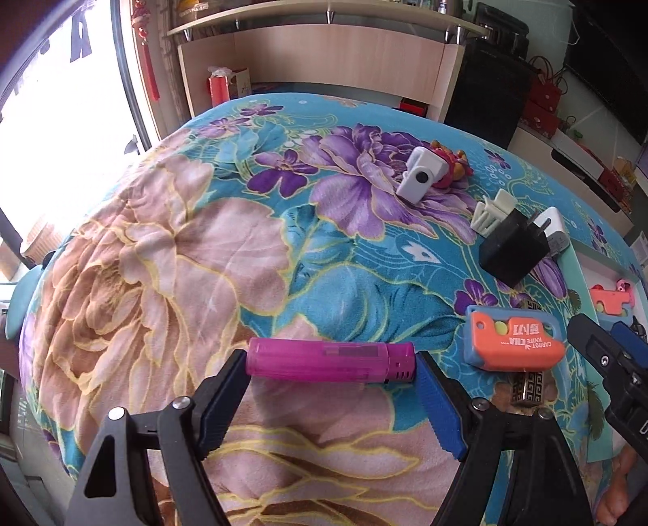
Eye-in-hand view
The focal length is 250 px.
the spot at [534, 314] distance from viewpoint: 118 millimeters
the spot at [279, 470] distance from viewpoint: 98 millimeters
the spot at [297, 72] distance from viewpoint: 1045 millimeters
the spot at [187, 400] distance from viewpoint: 68 millimeters
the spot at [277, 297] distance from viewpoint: 147 millimeters
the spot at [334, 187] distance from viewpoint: 203 millimeters
